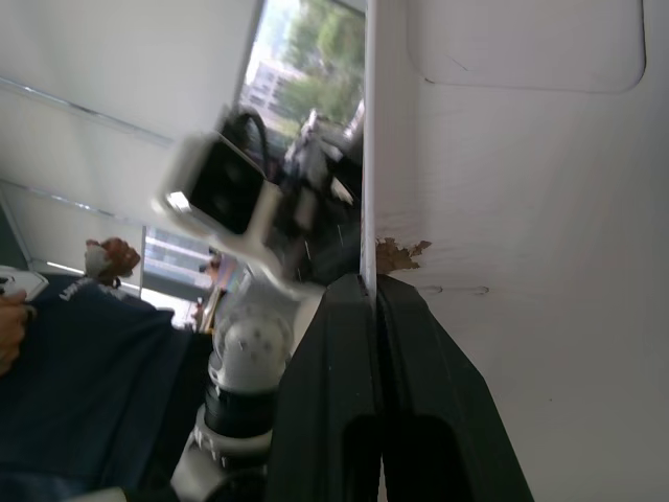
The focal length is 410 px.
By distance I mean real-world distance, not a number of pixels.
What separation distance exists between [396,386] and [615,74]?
5.50 inches

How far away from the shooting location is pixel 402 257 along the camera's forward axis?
0.375 ft

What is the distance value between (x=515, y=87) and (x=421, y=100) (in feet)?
0.11

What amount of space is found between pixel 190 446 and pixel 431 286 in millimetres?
282

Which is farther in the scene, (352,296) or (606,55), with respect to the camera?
(606,55)

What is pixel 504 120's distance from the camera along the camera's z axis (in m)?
0.13

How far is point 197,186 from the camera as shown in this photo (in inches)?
7.31

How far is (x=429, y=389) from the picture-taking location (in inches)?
2.46

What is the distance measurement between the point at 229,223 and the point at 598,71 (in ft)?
0.52

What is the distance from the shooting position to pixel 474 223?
116mm

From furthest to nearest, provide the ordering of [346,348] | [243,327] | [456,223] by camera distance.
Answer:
[243,327] > [456,223] > [346,348]

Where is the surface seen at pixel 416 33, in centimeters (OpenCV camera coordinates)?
(2.7, -6.8, 12.8)

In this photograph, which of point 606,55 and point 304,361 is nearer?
point 304,361

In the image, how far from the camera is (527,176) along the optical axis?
12.3 centimetres

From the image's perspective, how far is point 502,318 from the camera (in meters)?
0.12

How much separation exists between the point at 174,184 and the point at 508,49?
14.2 cm

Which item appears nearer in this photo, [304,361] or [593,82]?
[304,361]

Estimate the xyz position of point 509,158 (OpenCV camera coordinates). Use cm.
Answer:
(5.4, -2.8, 12.3)

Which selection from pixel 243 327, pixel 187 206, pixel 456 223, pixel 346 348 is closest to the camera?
pixel 346 348

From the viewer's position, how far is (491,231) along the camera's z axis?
117mm

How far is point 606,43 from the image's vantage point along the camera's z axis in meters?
0.14

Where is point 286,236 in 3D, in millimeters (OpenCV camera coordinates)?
(-21, -7, 206)
